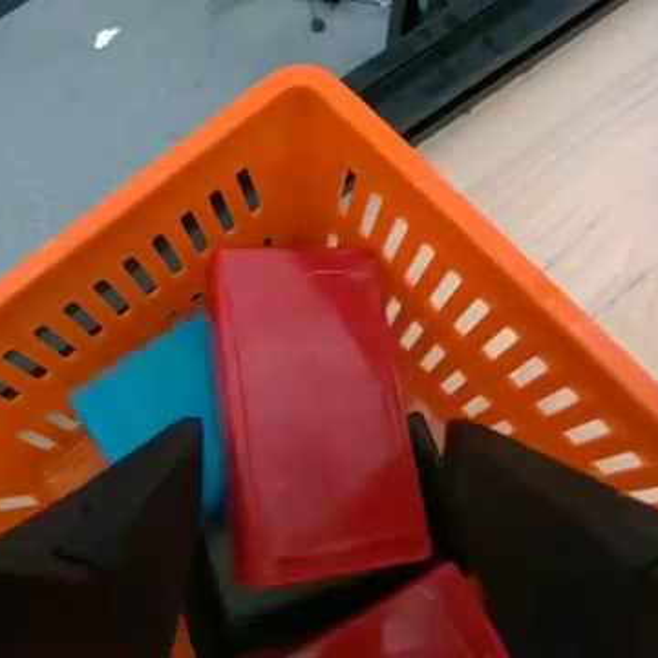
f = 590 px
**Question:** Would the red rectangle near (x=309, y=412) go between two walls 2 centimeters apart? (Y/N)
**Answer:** N

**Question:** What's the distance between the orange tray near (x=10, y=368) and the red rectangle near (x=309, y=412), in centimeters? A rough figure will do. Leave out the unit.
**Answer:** 6

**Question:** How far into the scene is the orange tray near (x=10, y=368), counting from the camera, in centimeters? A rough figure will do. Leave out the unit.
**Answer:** 11

